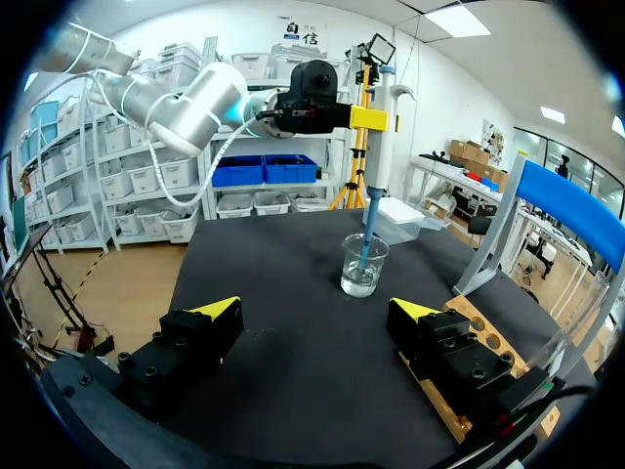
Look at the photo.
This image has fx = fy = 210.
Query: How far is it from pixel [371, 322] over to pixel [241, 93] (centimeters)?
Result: 43.1
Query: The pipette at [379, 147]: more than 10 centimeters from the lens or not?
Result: Yep.
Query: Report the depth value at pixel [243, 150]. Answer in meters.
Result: 1.917
